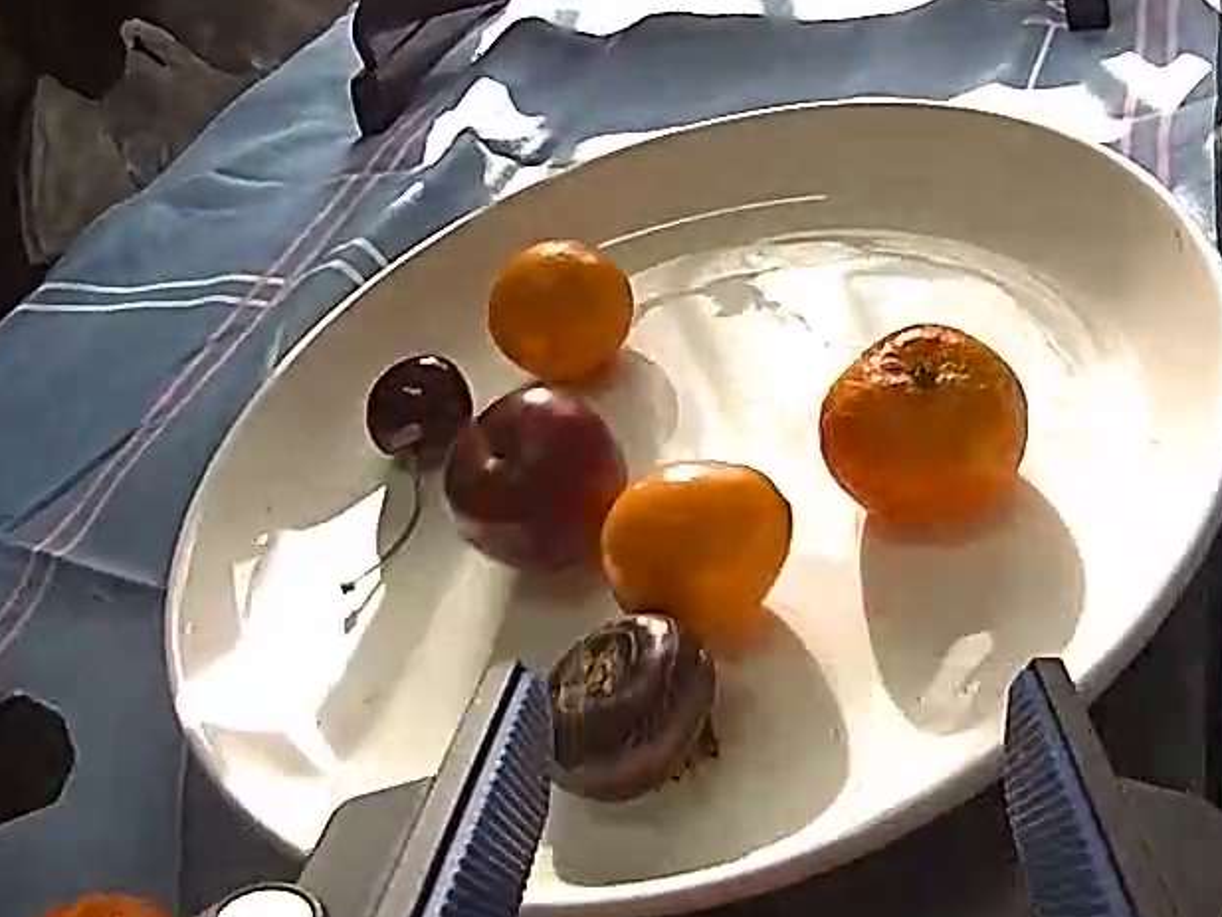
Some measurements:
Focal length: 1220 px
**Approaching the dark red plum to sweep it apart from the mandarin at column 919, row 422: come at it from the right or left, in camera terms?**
right

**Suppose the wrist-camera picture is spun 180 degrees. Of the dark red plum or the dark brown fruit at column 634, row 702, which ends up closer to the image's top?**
the dark brown fruit

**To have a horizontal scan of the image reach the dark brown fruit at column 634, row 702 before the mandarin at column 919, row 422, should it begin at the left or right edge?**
left

